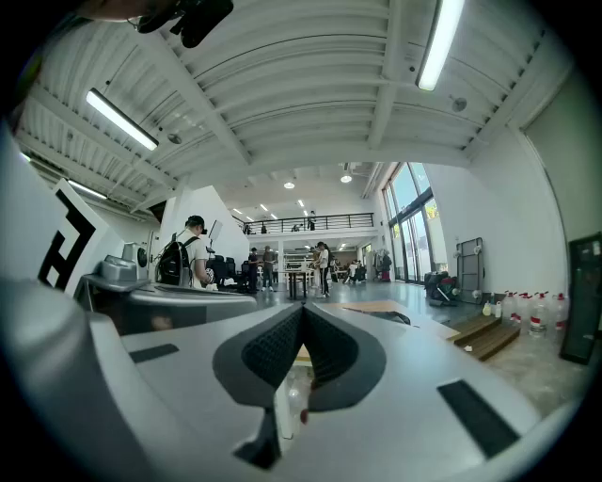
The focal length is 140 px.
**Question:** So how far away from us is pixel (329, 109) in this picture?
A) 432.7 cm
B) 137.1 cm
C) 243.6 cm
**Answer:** B) 137.1 cm

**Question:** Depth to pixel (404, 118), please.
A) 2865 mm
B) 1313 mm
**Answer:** B) 1313 mm

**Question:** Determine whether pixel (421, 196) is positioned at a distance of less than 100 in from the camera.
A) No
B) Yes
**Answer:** A) No

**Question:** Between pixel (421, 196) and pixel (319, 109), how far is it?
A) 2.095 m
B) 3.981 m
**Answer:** B) 3.981 m

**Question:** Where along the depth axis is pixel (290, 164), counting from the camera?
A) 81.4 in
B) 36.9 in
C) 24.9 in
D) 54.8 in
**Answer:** A) 81.4 in

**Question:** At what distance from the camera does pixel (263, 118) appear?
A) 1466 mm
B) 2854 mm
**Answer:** A) 1466 mm

